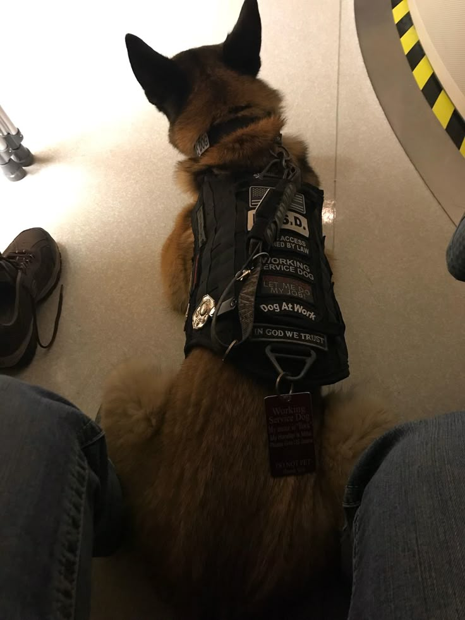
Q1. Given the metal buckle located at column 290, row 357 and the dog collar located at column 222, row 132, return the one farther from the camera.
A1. the dog collar

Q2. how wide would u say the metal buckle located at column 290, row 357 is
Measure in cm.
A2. around 5.2 cm

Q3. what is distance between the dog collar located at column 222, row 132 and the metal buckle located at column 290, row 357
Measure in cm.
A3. around 41.2 cm

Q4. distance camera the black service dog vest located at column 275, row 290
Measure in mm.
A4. around 719 mm

